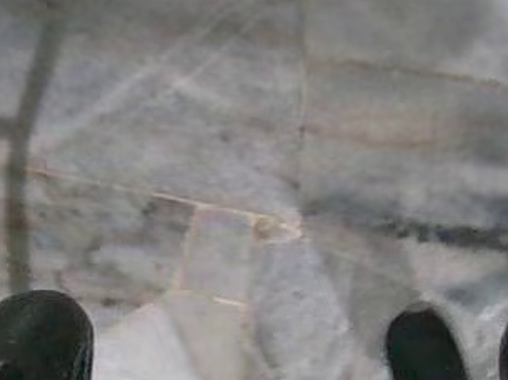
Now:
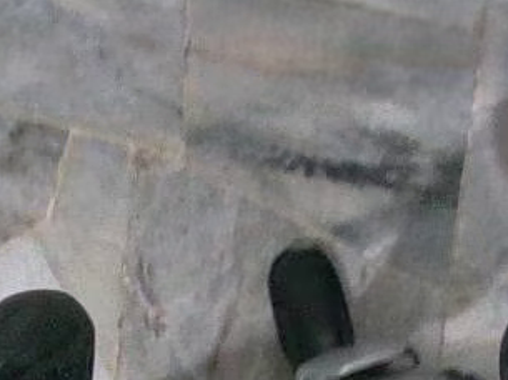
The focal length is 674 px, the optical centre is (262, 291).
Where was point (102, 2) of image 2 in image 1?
[225, 90]
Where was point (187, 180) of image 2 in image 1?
[303, 249]
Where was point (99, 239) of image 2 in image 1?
[221, 305]
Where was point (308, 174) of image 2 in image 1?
[421, 239]
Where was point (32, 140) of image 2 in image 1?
[162, 216]
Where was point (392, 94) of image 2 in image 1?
[503, 159]
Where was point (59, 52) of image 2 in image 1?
[187, 137]
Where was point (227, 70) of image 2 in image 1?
[340, 145]
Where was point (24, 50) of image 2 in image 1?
[156, 137]
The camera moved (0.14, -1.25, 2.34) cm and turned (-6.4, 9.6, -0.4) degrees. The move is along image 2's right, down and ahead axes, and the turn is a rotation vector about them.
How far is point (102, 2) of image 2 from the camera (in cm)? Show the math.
Match in image 1: (225, 90)
Lens distortion: small
Corrected for the turn = (225, 90) rotated by (6.4, -9.6, 0.4) degrees = (107, -2)
Disparity in x = 107 - 102 = 5 px, too small to triangulate
Depth ~ 62.3 cm
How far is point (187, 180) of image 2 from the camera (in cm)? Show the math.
Match in image 1: (303, 249)
Lens distortion: small
Corrected for the turn = (303, 249) rotated by (6.4, -9.6, 0.4) degrees = (190, 172)
Disparity in y = 172 - 180 = -8 px, too small to triangulate
Depth ~ 63.9 cm
